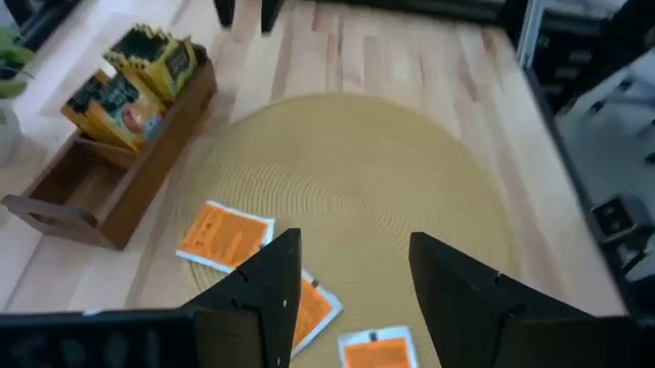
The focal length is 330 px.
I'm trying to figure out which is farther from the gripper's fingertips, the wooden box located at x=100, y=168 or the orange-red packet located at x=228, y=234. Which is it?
The wooden box.
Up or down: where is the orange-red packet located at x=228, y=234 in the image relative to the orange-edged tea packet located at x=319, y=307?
Up.
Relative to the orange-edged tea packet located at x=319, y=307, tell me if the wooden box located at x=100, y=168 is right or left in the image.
Left.
